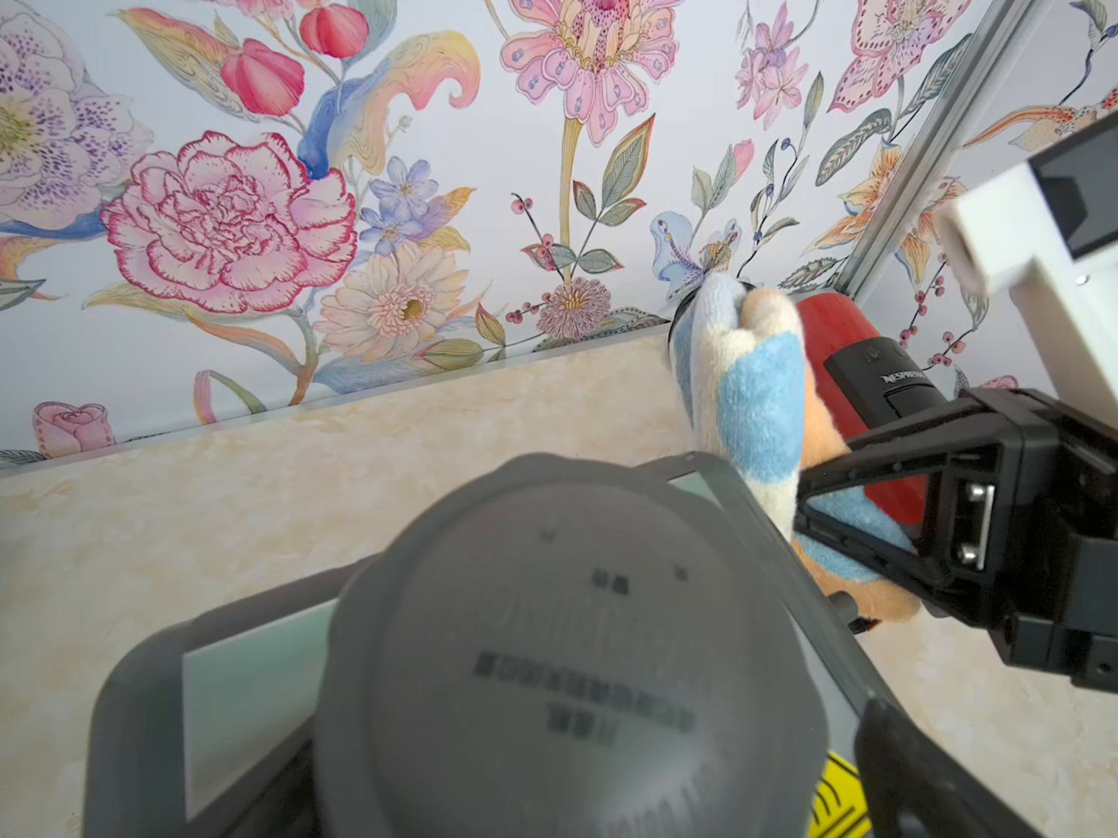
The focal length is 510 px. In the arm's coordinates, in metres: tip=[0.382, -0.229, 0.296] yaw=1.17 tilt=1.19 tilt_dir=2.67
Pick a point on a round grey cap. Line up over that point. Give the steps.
Round grey cap: pixel (565, 691)
Where the gripper would land: (610, 731)
Gap right in the image ≈ -0.013 m
Gap up in the image ≈ -0.005 m (measured in the arm's xy plane; from this camera angle, the point appears above the landing spot)
Image right, in the arm's axes = (cos(yaw), sin(yaw)) = (cos(1.17), sin(1.17)) = (0.390, 0.921)
Image up, in the arm's axes = (-sin(yaw), cos(yaw)) = (-0.921, 0.390)
Move = gap right × image right + gap up × image up = -0.013 × (0.390, 0.921) + (-0.005) × (-0.921, 0.390) = (0.000, -0.014) m
Target = tip + move = (0.382, -0.229) + (0.000, -0.014) = (0.382, -0.243) m
Length of the move = √(0.000² + (-0.014)²) = 0.014 m
Lined up before the move (within 0.02 m)? 0.014 < 0.02, so yes
